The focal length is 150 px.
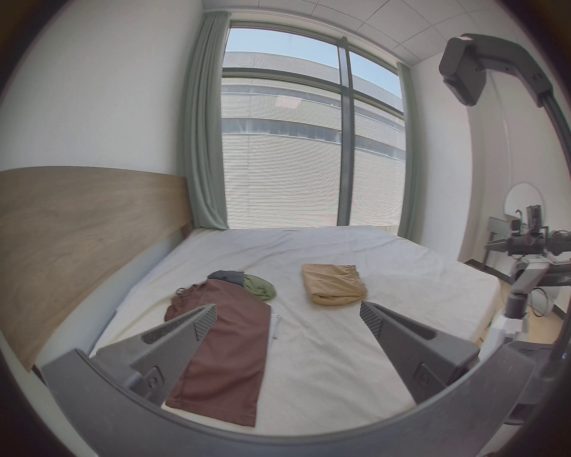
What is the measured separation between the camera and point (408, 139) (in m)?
1.520

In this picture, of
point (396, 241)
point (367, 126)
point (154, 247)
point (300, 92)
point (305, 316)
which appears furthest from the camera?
point (367, 126)

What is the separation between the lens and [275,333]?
0.383m

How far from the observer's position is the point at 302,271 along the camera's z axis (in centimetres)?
67.9

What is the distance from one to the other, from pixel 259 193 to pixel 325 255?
91.1cm

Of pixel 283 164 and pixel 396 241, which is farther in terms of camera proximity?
pixel 283 164

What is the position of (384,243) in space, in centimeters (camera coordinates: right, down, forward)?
(80.5, 12.0, 111.2)

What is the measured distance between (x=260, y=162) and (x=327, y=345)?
1491 mm

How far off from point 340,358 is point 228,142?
167.2 cm

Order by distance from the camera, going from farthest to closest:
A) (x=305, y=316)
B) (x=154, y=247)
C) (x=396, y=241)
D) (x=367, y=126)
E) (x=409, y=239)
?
(x=409, y=239) > (x=367, y=126) > (x=396, y=241) > (x=154, y=247) > (x=305, y=316)

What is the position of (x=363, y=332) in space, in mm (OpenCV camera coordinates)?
(229, 304, 372)

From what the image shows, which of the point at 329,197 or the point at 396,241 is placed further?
the point at 329,197

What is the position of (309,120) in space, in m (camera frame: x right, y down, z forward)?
(0.266, -1.181, 1.457)

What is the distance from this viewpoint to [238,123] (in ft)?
4.241

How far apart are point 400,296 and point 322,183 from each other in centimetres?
139.9

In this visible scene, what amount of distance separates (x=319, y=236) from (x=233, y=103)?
1.530 metres

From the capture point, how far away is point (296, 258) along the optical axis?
852mm

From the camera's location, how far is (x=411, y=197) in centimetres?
168.8

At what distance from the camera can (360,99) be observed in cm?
147.4

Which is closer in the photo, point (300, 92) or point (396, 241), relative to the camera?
point (396, 241)

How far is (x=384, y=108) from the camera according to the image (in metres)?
1.558

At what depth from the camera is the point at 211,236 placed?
113.3 cm

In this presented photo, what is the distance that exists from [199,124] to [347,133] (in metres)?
1.496
